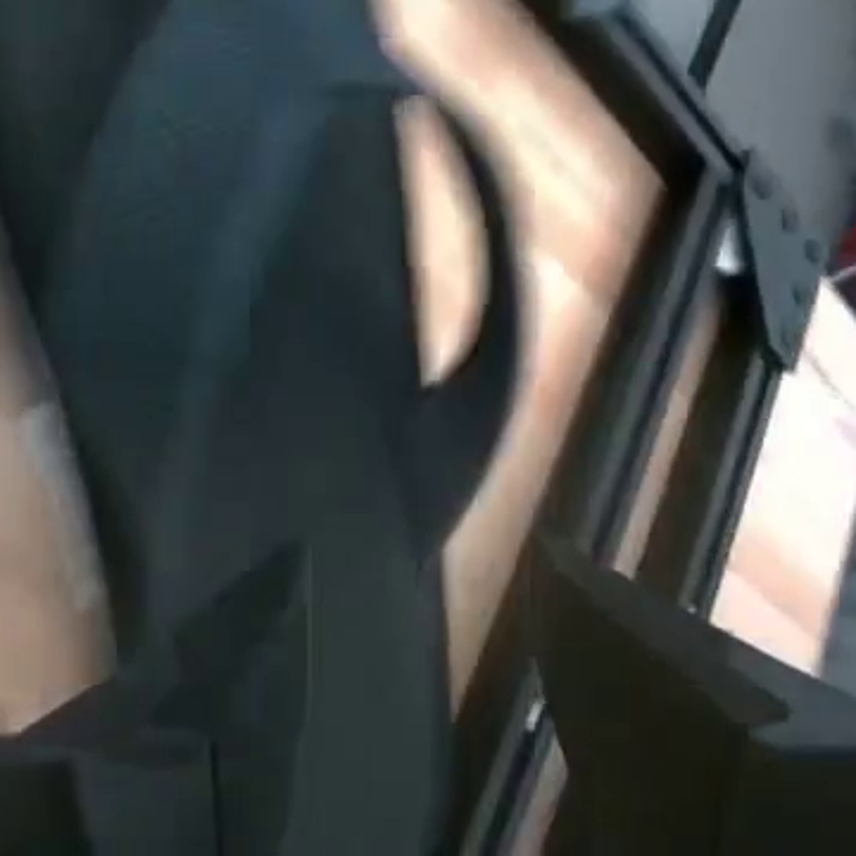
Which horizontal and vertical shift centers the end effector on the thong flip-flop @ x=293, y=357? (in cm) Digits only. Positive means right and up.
(-2.8, 0.2)
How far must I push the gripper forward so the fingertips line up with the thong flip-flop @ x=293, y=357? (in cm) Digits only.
10.5
